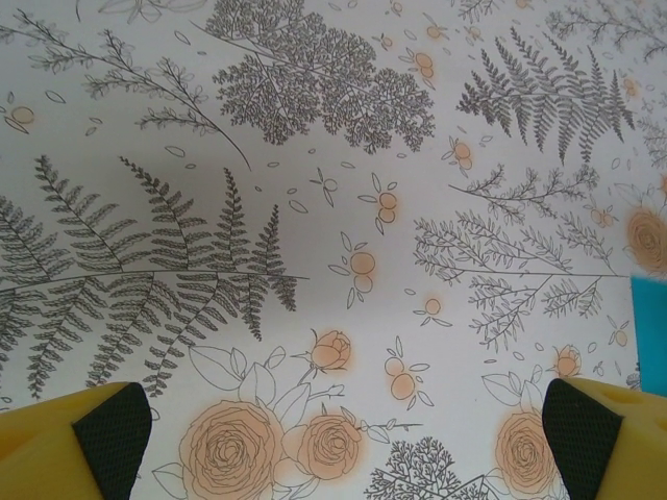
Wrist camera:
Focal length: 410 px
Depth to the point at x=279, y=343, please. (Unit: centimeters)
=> around 17.7 cm
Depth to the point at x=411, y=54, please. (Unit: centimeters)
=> around 24.0 cm
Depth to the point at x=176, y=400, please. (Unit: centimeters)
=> around 15.9 cm
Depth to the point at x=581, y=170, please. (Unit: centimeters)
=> around 26.7 cm
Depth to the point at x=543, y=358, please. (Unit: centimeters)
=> around 22.2 cm
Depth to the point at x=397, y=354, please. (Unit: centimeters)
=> around 19.4 cm
